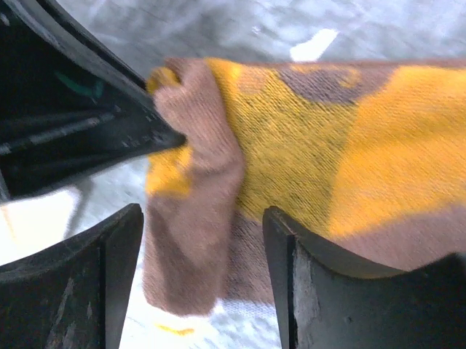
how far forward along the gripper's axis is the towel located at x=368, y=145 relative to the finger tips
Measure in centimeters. Around 1.3 cm forward.
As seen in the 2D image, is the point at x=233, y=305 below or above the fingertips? In the 2D image, the point at x=233, y=305 is below the fingertips.
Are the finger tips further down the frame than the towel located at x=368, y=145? Yes.
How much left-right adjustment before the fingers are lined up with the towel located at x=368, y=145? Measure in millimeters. Around 70 mm right.
